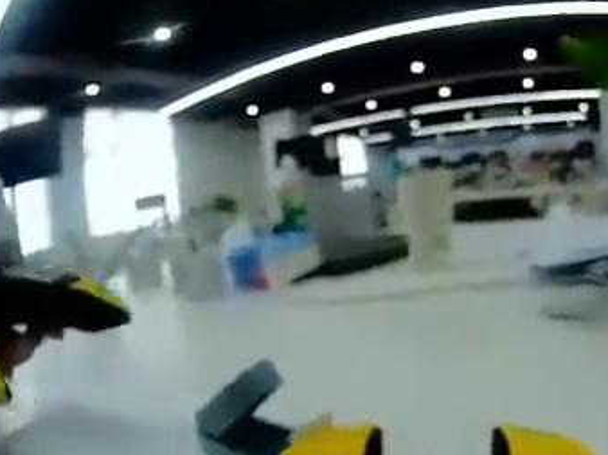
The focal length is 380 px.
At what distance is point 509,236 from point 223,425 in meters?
0.662

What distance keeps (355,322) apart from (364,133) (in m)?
5.181

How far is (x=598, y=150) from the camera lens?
388.2 centimetres

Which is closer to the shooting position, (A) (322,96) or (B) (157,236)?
(B) (157,236)

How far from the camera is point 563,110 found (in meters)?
4.219

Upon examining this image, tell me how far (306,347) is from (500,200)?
3350mm

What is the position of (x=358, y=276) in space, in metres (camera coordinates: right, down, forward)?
(0.076, 0.068, 0.530)

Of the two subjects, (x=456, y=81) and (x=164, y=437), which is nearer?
(x=164, y=437)

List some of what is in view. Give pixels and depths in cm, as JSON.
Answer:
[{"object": "punch", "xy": [243, 421], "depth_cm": 15.3}]

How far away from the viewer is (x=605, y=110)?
12.118ft

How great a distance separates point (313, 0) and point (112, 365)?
12.516 feet

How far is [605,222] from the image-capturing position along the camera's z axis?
22.76 inches

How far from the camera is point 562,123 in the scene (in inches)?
167.15

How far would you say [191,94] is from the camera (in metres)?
4.973

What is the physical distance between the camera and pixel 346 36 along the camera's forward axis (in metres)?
3.910

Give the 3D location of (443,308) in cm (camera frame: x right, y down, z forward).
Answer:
(12.5, 7.4, 32.6)

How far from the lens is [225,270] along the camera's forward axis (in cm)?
60.0

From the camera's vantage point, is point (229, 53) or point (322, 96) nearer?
point (229, 53)
